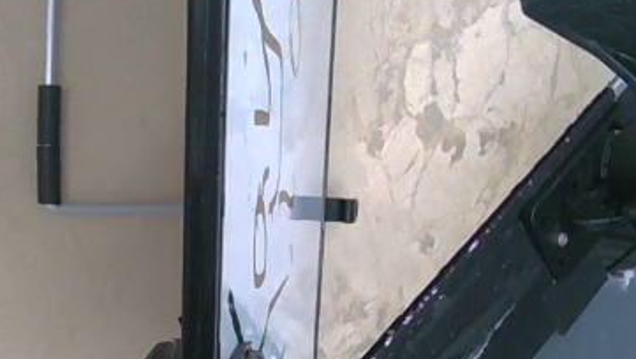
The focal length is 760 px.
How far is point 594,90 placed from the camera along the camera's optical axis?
1.908 feet

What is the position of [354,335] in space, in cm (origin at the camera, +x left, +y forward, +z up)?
(-2.1, 46.1, -9.6)

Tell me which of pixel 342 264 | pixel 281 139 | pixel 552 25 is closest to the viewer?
pixel 281 139

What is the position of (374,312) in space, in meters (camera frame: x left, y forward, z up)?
(-0.034, 0.469, -0.083)

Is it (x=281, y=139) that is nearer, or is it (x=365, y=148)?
(x=281, y=139)

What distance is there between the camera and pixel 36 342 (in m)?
0.339

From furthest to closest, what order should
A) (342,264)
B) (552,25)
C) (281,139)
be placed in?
(342,264) → (552,25) → (281,139)

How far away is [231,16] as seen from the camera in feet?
0.373

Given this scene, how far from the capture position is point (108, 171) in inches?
13.95

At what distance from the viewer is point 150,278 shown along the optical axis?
1.226ft

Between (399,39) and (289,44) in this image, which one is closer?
(289,44)

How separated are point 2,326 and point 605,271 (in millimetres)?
460

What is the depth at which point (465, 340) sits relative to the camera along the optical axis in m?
0.518

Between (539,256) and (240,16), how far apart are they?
1.561 feet

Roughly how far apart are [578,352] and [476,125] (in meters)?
0.218

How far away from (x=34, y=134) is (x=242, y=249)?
23.4 centimetres

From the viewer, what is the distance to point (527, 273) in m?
0.551

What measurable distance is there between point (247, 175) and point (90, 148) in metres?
0.236

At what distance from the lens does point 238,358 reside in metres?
0.129

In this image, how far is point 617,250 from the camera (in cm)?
61.1

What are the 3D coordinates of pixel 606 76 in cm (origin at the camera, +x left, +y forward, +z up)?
(-21.2, 59.0, 7.5)

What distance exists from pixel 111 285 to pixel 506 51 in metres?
0.306

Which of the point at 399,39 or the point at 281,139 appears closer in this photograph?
the point at 281,139
